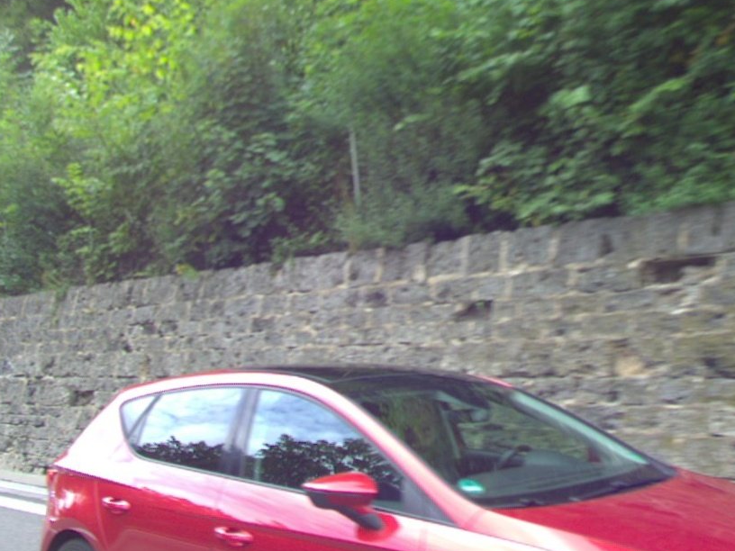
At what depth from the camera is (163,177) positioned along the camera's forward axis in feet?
40.6

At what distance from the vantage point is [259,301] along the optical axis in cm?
927

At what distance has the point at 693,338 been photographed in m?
5.94

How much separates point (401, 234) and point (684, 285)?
9.22ft

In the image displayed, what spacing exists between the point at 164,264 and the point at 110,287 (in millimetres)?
796

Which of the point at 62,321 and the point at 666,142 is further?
the point at 62,321

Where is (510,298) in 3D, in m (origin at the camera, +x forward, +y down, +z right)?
(7.06, 0.18, 1.13)

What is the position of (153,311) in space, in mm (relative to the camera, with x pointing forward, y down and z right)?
(10618, 425, -2492)

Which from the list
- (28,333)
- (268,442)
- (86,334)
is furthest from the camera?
(28,333)

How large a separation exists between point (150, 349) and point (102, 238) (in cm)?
272

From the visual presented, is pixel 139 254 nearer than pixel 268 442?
No

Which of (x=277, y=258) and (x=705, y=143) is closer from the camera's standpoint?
(x=705, y=143)

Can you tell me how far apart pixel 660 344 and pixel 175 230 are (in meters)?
6.43

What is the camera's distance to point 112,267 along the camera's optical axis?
1235 centimetres

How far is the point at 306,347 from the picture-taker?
27.9 feet

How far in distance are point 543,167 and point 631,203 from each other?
0.74 metres

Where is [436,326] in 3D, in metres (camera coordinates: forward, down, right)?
(7.49, 0.42, 0.58)

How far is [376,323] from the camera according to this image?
7.99 m

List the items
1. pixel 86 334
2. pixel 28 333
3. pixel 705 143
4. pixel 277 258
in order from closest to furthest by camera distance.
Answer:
pixel 705 143 < pixel 277 258 < pixel 86 334 < pixel 28 333

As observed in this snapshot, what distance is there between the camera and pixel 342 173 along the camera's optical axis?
923cm

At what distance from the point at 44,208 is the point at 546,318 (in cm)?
840

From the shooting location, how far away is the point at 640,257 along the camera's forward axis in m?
6.42

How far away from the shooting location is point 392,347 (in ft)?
25.5
